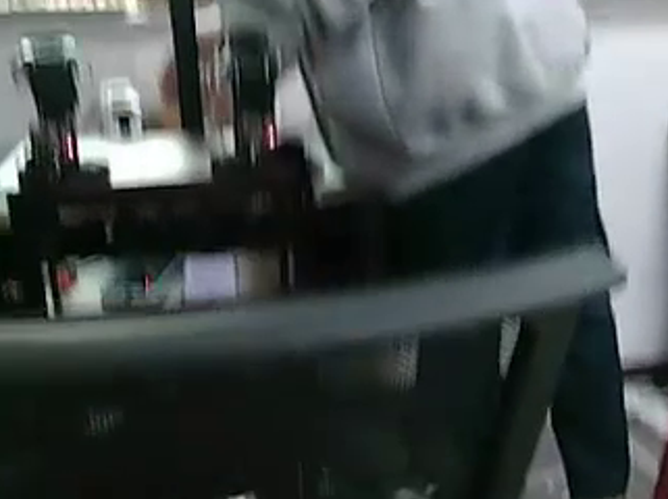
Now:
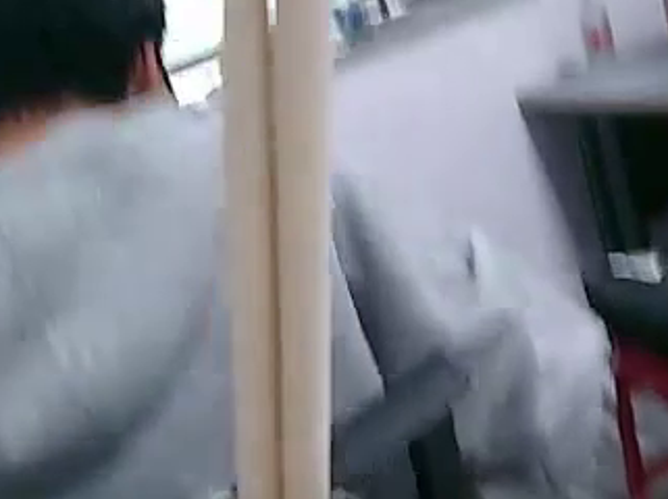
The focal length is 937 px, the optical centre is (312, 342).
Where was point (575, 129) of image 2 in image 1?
out of view
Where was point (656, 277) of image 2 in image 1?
out of view
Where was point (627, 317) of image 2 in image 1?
out of view
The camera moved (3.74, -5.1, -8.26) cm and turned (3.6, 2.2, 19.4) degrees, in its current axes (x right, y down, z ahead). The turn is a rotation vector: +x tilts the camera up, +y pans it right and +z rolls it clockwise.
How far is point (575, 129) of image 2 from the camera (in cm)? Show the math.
Same point in image 1: out of view, so can't triangulate
Depth ≈ 247.7 cm
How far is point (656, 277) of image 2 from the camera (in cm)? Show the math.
Same point in image 1: out of view, so can't triangulate
Depth ≈ 154.3 cm
